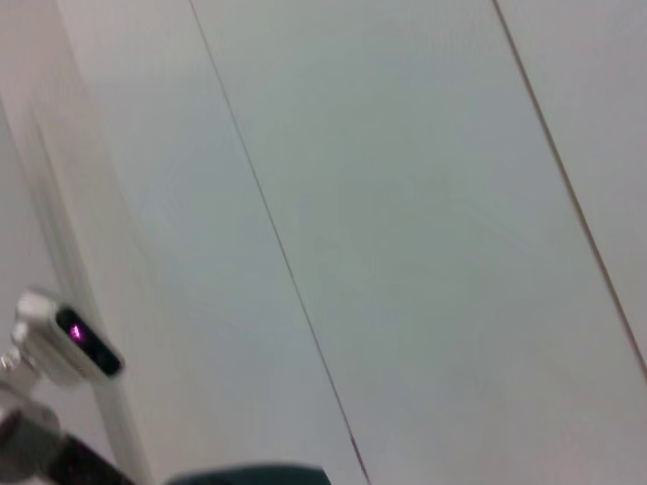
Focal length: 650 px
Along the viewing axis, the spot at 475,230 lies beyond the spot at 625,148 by 100 mm.
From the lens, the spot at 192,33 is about 781 mm away.
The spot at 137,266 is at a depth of 1046 mm.
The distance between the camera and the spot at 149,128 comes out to 918 mm.
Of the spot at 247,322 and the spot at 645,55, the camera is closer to the spot at 645,55.
